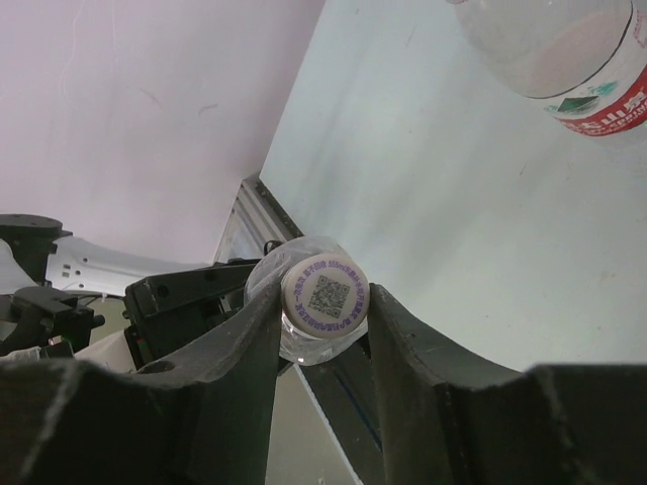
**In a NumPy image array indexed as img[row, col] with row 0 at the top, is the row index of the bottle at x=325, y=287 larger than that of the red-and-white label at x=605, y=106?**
Yes.

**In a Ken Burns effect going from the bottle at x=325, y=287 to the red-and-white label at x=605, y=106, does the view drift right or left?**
Right.

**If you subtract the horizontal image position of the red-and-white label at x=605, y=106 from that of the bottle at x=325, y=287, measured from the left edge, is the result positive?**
No.

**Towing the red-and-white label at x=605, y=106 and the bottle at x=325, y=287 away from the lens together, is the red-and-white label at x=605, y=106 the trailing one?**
No.

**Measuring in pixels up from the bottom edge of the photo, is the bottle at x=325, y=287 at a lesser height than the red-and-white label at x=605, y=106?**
Yes.

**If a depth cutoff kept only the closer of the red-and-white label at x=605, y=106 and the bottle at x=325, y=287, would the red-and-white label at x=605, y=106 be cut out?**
Yes.

